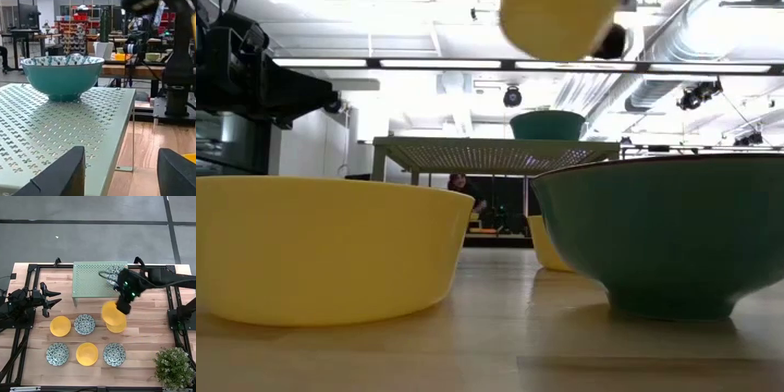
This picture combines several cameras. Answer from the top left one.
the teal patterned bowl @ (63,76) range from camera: 37.0 centimeters
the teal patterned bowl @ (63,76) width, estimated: 10.0 centimeters
